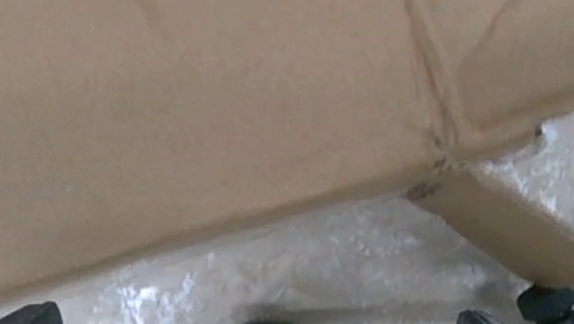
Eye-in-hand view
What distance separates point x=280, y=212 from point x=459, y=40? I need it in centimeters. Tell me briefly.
The actual distance between point x=280, y=212 and point x=459, y=40 is close to 5.6 cm.

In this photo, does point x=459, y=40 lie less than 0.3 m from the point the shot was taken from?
Yes.

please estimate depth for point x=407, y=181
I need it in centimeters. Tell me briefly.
In this image, the depth of point x=407, y=181 is roughly 16.3 cm.

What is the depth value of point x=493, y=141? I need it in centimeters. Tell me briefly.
Seen from the camera, point x=493, y=141 lies at a depth of 15.9 cm.

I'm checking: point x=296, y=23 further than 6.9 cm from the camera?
Yes.

